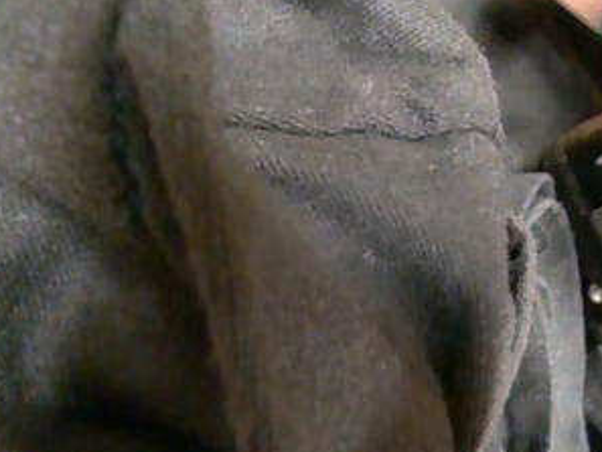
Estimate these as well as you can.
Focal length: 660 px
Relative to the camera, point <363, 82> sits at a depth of 0.171 metres.
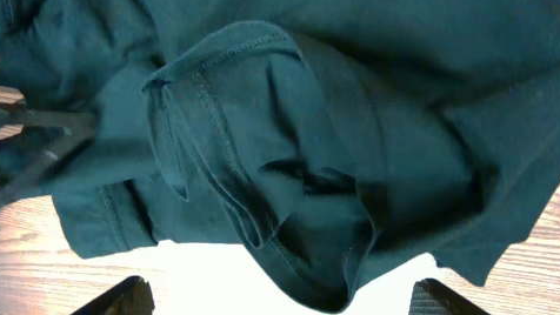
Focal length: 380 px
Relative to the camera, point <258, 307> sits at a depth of 0.328 metres.
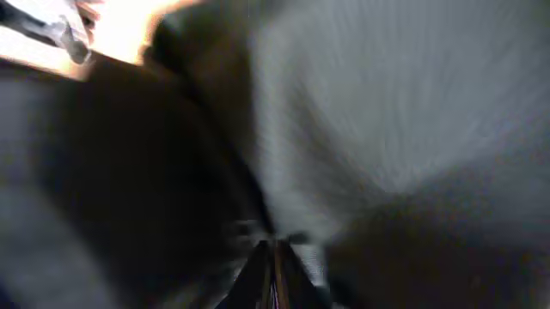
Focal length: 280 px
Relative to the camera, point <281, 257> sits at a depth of 0.078 metres.
